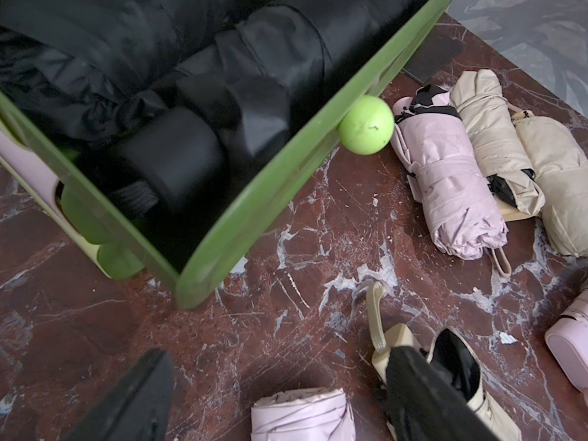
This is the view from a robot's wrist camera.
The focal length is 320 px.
Input: How far should you strafe to line up with the pink umbrella at 431,143? Report lengths in cm.
Output: Right: 15.5 centimetres
Input: What's the distance from my viewpoint to the pink umbrella at 431,143? Report lengths in cm.
Output: 32.4 centimetres
